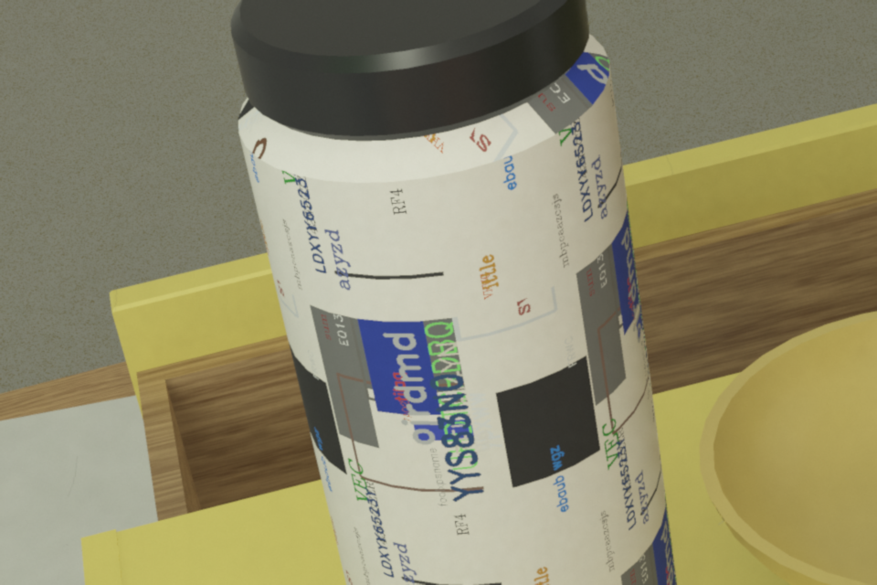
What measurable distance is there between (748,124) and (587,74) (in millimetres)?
2559

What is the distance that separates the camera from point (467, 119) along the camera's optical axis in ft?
1.05

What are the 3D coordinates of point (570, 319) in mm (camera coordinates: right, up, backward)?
(22, -5, -343)

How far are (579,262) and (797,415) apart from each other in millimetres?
133

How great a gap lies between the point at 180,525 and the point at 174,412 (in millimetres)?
126

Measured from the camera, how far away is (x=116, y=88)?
331.3 cm

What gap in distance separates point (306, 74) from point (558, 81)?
0.138 ft

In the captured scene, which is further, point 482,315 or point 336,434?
point 336,434

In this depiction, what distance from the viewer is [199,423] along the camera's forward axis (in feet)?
1.99

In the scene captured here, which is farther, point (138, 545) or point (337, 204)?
point (138, 545)

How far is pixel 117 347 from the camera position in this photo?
8.586ft

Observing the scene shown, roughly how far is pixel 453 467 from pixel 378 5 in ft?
0.26

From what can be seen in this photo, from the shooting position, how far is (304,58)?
0.32m

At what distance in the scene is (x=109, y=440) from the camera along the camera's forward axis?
3.319 ft

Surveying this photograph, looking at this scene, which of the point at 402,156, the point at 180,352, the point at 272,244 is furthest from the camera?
the point at 180,352

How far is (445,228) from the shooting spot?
1.069ft

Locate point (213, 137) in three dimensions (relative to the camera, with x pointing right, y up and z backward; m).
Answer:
(-0.343, 0.236, -3.098)

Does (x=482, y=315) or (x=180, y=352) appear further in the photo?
(x=180, y=352)

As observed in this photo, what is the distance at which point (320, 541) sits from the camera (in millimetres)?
466

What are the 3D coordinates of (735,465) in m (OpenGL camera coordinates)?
(0.064, -0.037, -0.437)

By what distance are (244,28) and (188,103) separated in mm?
2918

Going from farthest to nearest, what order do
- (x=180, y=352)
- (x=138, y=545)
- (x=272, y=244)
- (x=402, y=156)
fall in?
(x=180, y=352), (x=138, y=545), (x=272, y=244), (x=402, y=156)

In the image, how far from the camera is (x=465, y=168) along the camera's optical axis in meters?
0.32
